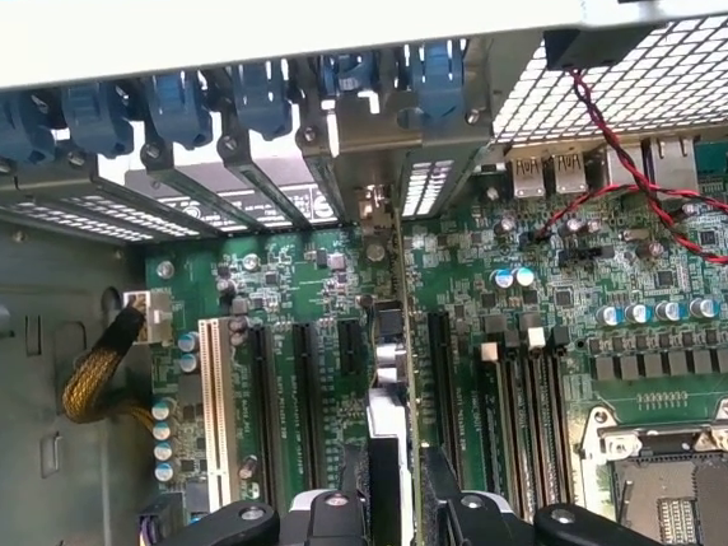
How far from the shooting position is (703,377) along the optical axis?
0.732 feet

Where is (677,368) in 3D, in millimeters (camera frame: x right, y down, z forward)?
(136, 42, 219)

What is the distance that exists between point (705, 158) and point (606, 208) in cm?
4.8

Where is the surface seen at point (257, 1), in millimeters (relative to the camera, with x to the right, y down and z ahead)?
(-18, -46, 85)

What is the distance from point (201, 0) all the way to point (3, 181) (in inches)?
3.23

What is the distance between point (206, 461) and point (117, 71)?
7.50 inches

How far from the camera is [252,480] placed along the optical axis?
8.91 inches

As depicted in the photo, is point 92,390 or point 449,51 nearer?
point 449,51

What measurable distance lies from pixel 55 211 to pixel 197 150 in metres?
0.06

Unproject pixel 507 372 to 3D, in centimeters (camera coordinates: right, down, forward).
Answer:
(6.3, 4.4, 22.3)

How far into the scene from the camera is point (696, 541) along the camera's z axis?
0.22 meters

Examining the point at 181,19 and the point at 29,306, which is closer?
the point at 181,19

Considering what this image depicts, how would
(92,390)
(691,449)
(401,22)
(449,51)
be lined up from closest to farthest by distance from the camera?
(401,22), (449,51), (92,390), (691,449)

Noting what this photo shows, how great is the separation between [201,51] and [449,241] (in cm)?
16.4

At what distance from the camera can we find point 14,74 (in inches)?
3.39

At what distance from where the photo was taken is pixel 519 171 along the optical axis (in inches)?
8.54

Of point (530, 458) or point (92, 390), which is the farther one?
point (530, 458)

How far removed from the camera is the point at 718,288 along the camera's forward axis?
0.740ft

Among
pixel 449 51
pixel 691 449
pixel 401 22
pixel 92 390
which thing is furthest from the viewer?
pixel 691 449

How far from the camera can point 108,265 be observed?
220 millimetres

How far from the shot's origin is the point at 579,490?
22.2cm

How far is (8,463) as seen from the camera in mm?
153
